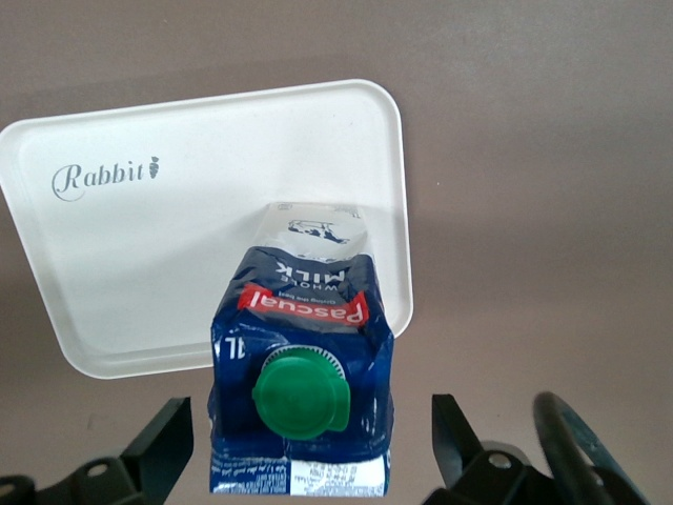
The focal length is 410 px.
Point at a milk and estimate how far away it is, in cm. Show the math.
Position in the image: (300, 337)
Opposite edges: (212, 350), (392, 350)
Span in the image = 392 - 212 = 180 px
True span ≈ 6.8 cm
Distance = focal length * true span / span in the image = 410 * 6.8 / 180 = 15.5 cm
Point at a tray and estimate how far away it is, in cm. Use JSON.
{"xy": [159, 264], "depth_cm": 33.6}
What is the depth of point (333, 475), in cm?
15.5
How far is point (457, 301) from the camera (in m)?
0.364
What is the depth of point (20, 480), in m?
0.099
